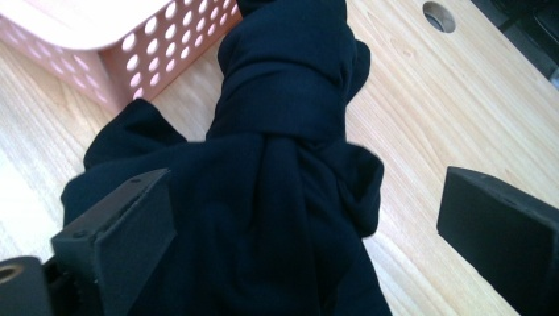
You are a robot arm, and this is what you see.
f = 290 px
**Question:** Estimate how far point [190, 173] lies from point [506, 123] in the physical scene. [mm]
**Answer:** 361 mm.

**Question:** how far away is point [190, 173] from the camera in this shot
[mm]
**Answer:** 123 mm.

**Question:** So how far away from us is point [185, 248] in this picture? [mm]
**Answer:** 119 mm.

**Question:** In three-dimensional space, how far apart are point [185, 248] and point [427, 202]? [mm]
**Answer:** 212 mm.

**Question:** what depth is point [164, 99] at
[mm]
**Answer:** 204 mm.

